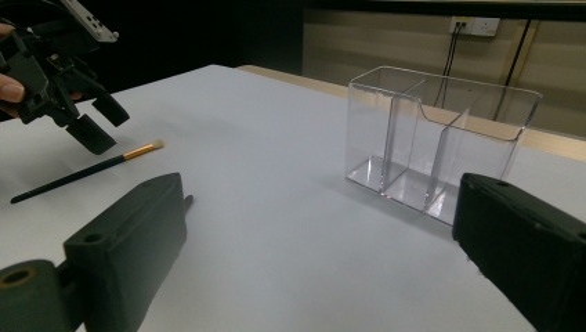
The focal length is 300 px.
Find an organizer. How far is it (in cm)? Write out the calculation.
Position in the image: (436, 125)
Edges: (348, 132), (511, 160)
Size in the image = sqrt((511 - 348)**2 + (160 - 132)**2) = 165 px
Actual size ~ 12.5 cm
Depth = focal length * actual size / size in the image = 300 * 12.5 / 165 = 22.7 cm
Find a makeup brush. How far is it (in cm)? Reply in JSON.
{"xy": [158, 144], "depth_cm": 37.9}
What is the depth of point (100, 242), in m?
0.054
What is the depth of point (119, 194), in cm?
30.1
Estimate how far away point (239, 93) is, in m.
0.533
